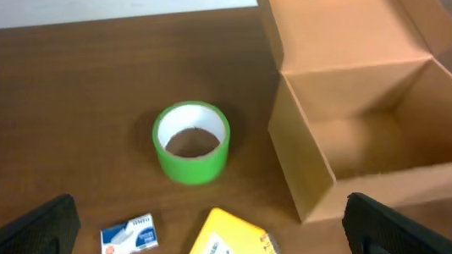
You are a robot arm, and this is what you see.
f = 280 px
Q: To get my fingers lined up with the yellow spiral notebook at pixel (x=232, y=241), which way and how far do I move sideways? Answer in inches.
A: Should be 0.7 in right.
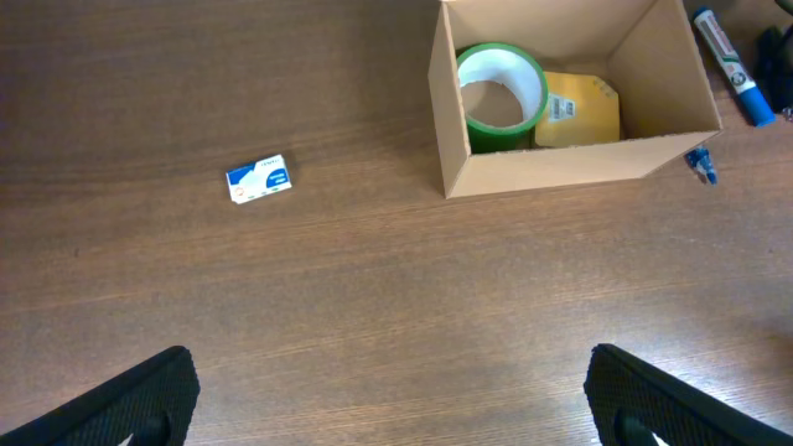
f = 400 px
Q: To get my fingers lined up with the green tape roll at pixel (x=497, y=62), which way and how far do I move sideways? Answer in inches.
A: Should be 3.6 in right.
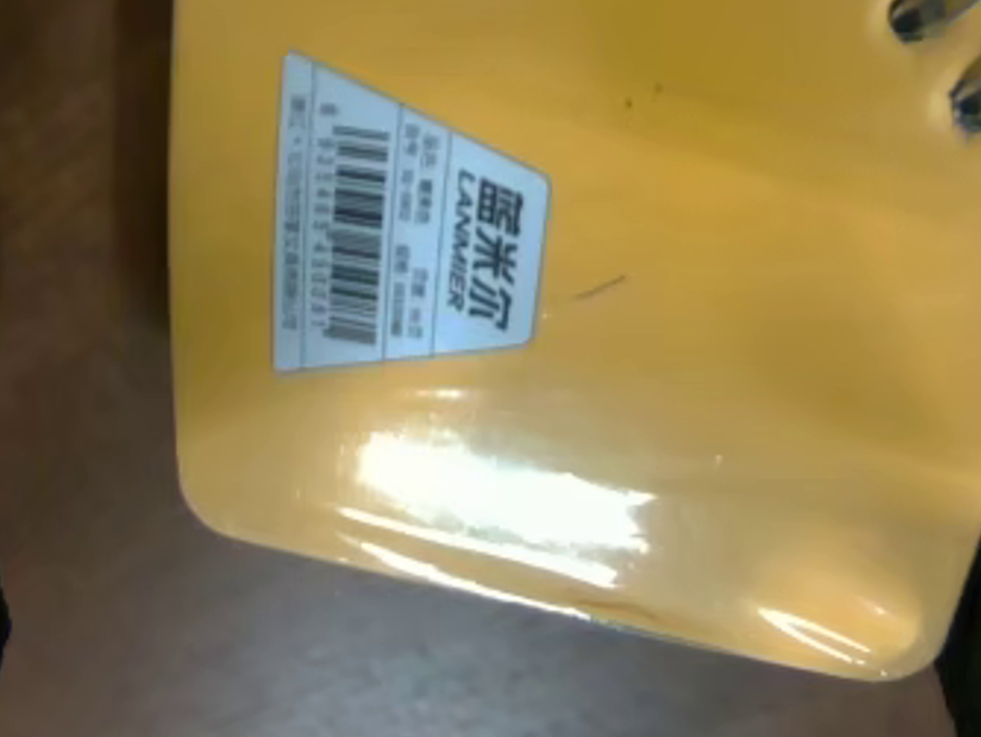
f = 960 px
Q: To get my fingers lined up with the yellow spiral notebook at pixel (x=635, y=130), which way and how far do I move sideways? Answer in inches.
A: Should be 0.6 in right.
